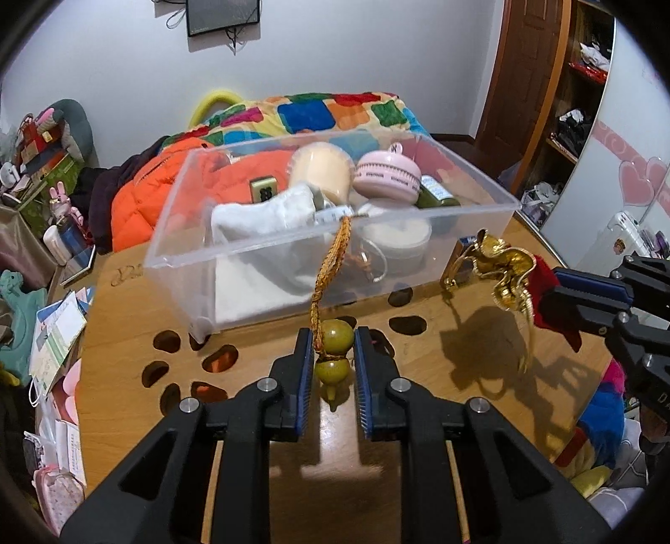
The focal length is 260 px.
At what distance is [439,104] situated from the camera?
66.87 inches

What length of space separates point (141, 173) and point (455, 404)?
0.493m

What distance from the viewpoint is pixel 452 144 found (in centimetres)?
195.9

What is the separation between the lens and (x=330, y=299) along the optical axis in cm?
17.5

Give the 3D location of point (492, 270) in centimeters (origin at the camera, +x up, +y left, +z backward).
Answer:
(0.0, -7.4, -10.6)

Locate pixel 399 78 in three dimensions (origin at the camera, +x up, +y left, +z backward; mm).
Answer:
(1385, -462, -1428)

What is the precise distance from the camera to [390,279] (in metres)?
0.179

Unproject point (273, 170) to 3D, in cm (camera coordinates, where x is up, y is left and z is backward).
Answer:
(10.1, 6.1, -23.9)

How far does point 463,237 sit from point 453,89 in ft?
7.377

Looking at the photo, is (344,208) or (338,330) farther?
(344,208)

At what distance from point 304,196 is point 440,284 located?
12.9cm

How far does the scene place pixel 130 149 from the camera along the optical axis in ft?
3.621

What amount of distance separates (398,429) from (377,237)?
0.327 ft

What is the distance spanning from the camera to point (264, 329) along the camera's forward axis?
0.550ft

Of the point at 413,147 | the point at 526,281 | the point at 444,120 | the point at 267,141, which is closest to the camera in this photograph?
the point at 526,281

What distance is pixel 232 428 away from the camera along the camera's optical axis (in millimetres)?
57

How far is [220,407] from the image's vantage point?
6.9 centimetres

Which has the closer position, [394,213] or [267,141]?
[394,213]

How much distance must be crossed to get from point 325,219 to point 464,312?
0.414ft

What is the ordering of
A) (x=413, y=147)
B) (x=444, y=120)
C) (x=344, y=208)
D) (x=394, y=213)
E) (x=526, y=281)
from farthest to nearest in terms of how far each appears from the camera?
(x=444, y=120), (x=413, y=147), (x=344, y=208), (x=394, y=213), (x=526, y=281)

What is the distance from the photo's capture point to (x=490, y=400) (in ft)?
0.434

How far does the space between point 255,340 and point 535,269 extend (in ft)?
0.554

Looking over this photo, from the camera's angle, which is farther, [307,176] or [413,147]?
[413,147]
